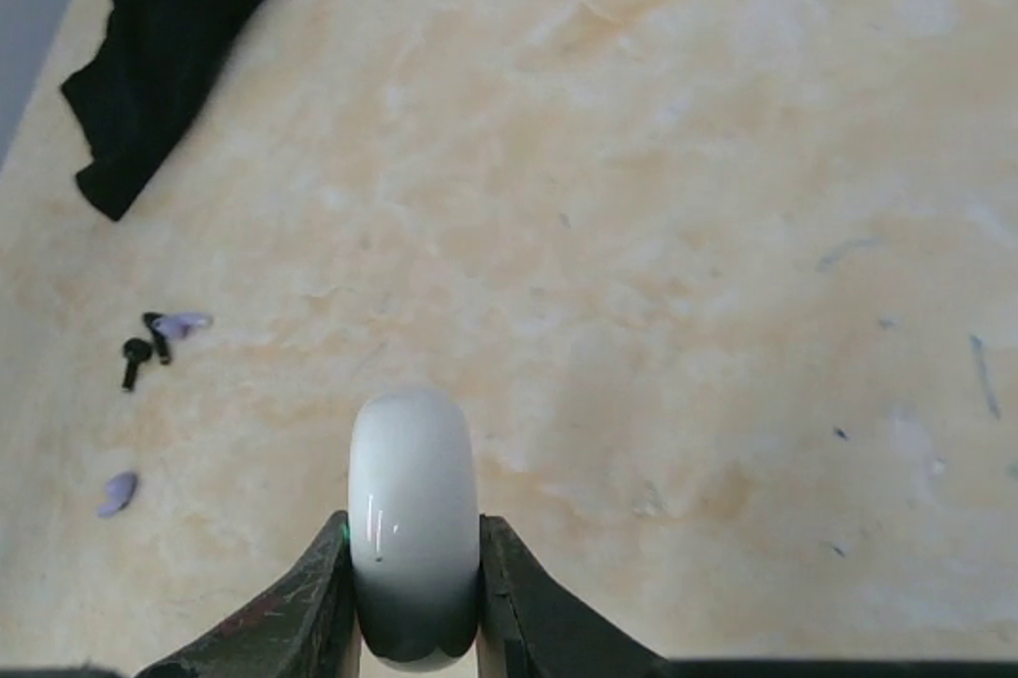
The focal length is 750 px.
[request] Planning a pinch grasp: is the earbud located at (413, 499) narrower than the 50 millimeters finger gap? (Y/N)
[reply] Y.
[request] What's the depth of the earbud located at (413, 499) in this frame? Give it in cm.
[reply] Close to 12.3 centimeters.
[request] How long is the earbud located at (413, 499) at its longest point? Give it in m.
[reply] Roughly 0.049 meters at its longest.
